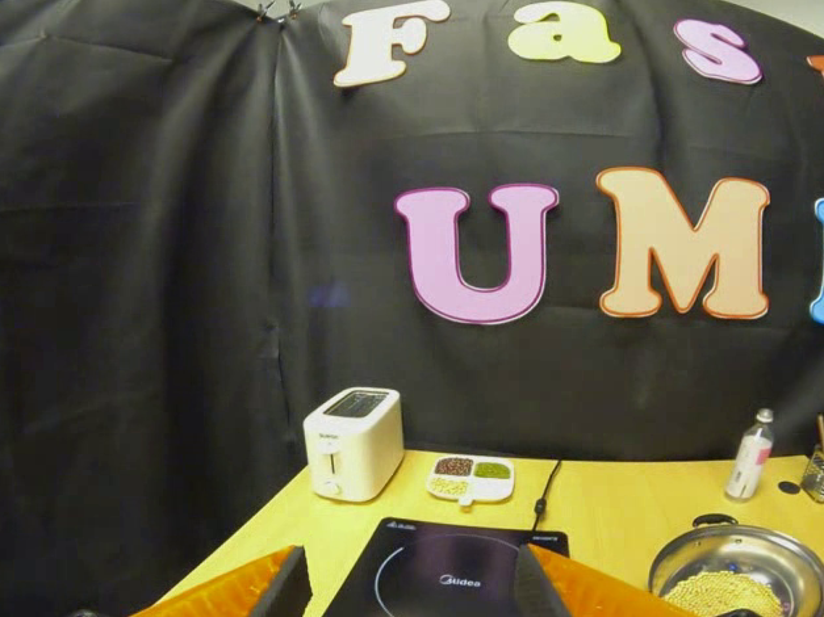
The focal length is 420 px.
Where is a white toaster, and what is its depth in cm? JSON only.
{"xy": [352, 429], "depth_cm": 67.0}
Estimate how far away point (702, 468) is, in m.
0.680
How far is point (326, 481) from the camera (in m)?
0.703
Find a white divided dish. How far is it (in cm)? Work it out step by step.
Position in the image: (457, 482)
Endpoints: (426, 481), (513, 481)
Span in pixels = 513 - 426 = 87 px
Actual span ≈ 15.8 cm
Distance from the camera = focal length × actual span / span in pixels = 420 × 15.8 / 87 = 76.3 cm
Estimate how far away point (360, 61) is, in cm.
70.8
